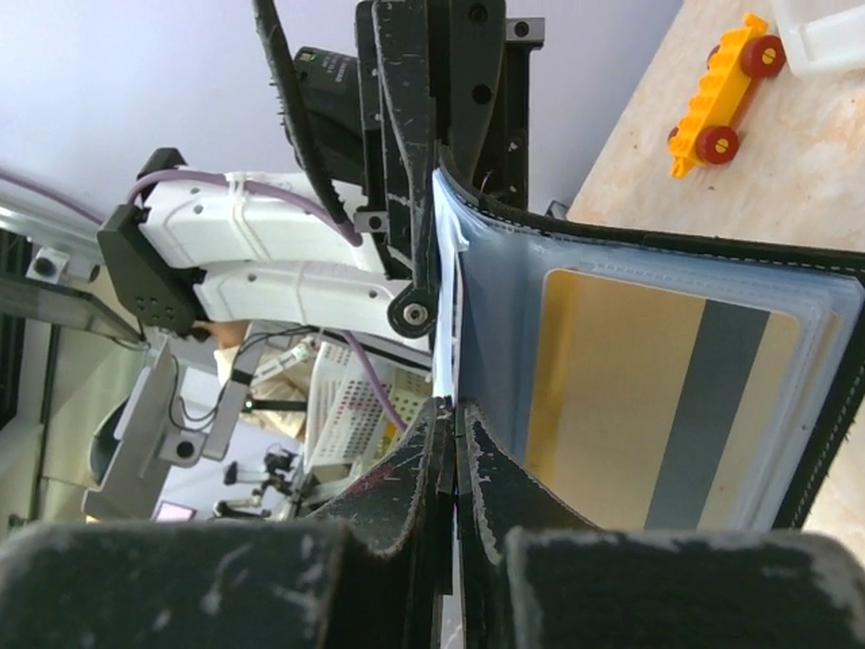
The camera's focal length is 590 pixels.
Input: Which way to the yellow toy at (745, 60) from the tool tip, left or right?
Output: Right.
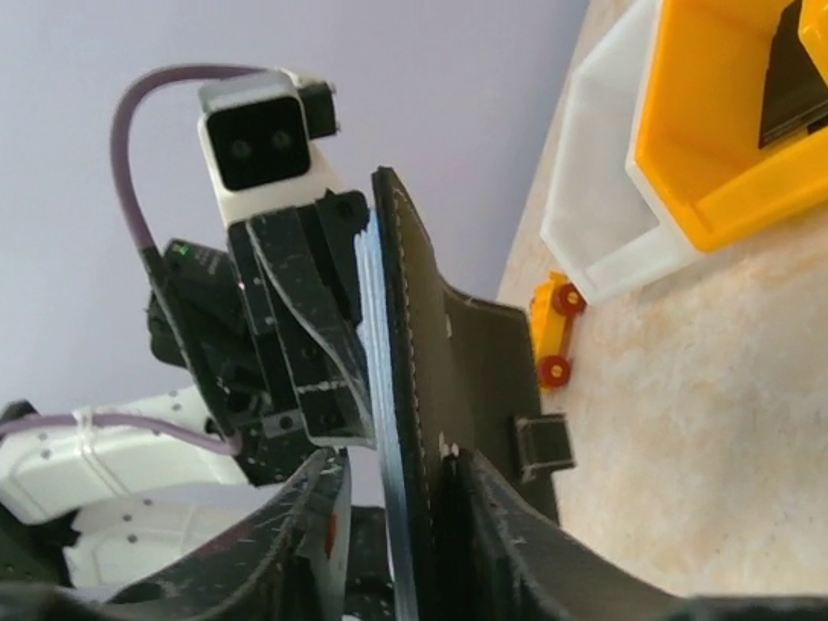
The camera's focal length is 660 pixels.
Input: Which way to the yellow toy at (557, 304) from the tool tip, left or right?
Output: Right.
